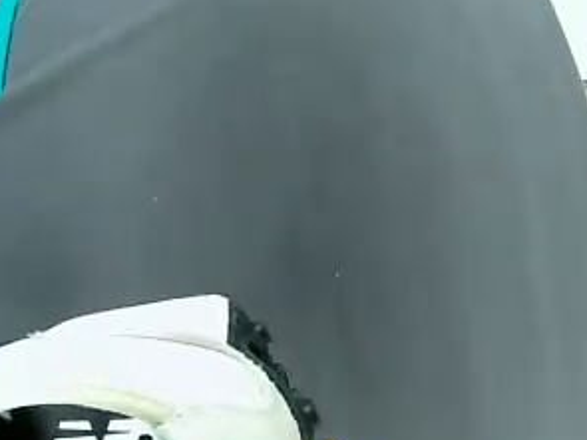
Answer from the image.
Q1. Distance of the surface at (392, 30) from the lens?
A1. Its depth is about 395 mm.

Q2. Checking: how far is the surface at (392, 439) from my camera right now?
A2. Looks like 343 mm.

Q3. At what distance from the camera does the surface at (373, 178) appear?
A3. It's roughly 371 mm from the lens.

